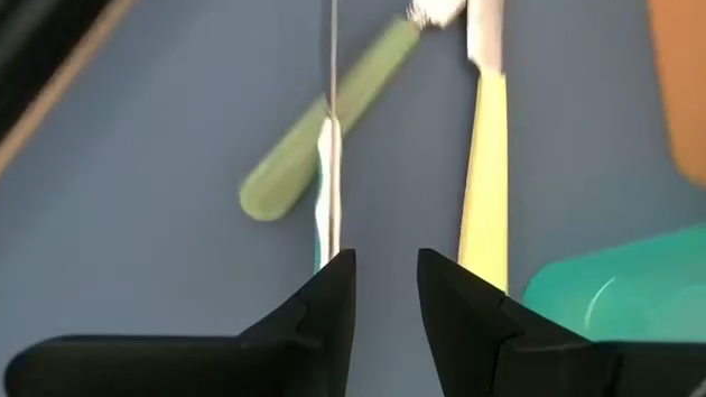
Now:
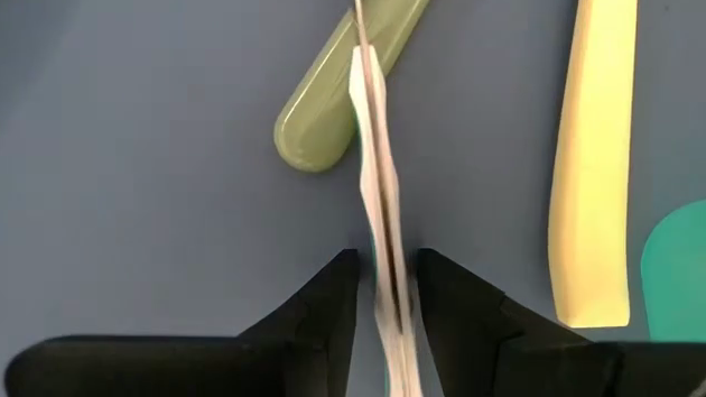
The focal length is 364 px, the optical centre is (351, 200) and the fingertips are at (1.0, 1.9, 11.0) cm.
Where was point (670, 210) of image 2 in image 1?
[540, 266]
